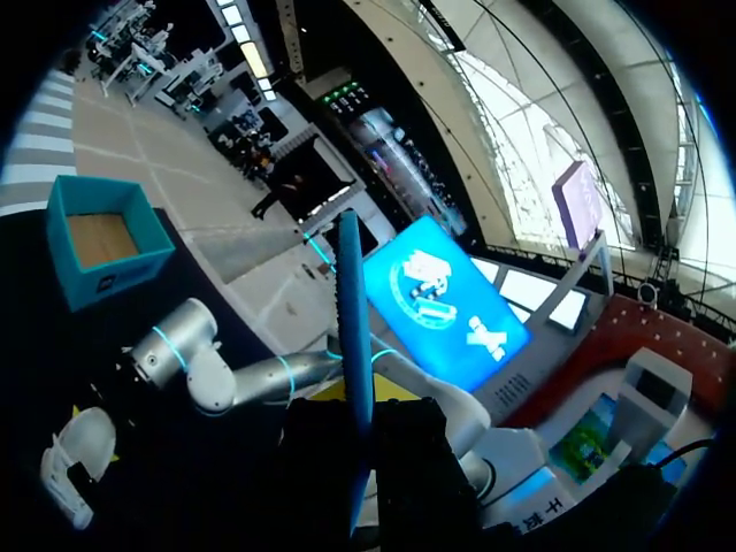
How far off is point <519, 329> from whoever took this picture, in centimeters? 119.6 cm
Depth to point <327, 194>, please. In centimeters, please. 682.9 cm
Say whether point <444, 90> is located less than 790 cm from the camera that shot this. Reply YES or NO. YES
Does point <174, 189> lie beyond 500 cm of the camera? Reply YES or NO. NO
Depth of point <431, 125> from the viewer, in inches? 220.3 in
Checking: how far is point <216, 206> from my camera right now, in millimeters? 3209 mm
